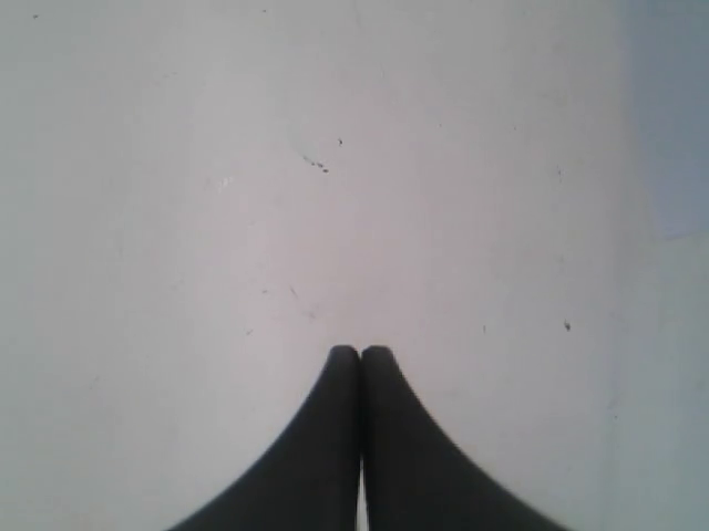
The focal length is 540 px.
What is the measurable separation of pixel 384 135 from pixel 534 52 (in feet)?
0.251

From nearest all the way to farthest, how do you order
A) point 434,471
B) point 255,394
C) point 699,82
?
point 434,471
point 699,82
point 255,394

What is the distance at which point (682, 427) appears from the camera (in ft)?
0.948

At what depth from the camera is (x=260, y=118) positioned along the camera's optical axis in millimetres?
269

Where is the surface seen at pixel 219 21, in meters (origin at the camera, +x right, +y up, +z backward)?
(-0.062, 0.104, -0.259)

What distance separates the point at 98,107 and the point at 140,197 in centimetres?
4.8

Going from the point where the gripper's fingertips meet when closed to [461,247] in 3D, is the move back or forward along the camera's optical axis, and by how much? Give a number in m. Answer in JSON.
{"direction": "forward", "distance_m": 0.157}

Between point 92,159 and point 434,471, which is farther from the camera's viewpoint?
point 92,159

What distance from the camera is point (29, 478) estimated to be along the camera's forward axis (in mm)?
345

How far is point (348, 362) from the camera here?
4.18 inches

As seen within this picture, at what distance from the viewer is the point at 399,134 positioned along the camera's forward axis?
0.867 ft

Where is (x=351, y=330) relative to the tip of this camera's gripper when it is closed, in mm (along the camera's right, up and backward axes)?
(-2, -17, -175)

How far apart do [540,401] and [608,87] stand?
0.162 m

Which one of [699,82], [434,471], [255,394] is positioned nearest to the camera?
[434,471]

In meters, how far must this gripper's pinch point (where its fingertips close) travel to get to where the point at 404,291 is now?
0.168

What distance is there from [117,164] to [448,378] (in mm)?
208

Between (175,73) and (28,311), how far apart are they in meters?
0.161

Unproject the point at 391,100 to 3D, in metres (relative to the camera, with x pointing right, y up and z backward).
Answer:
(0.019, 0.067, -0.260)

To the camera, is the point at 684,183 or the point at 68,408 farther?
the point at 68,408

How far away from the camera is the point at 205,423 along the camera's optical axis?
0.321 metres

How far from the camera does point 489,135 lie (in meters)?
0.260

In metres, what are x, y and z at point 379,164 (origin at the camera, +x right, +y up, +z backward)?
(0.013, 0.038, -0.269)

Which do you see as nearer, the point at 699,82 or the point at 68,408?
the point at 699,82

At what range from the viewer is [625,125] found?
253mm

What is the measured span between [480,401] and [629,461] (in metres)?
0.086

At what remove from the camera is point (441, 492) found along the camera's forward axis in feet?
0.219

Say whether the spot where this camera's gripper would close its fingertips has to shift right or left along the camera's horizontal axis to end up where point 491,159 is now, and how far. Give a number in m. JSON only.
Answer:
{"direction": "right", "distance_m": 0.065}
